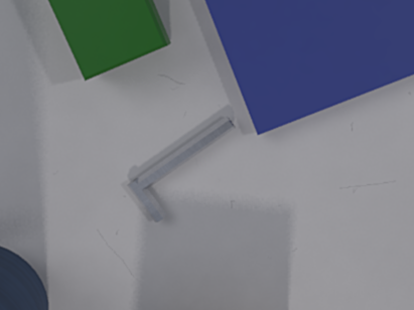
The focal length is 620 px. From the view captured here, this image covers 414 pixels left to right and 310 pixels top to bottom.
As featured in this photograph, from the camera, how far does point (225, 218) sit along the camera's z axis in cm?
27.0

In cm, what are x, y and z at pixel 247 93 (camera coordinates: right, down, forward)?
(1.6, -2.5, 25.1)

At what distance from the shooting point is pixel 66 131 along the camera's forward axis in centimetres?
26.2

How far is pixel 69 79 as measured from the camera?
257 mm

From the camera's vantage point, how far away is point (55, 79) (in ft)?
0.84

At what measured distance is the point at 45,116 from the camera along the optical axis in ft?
0.85

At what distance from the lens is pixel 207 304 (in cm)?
27.9

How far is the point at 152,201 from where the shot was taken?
0.864 feet

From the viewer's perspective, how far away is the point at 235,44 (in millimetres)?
246

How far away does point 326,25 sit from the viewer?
0.24 m
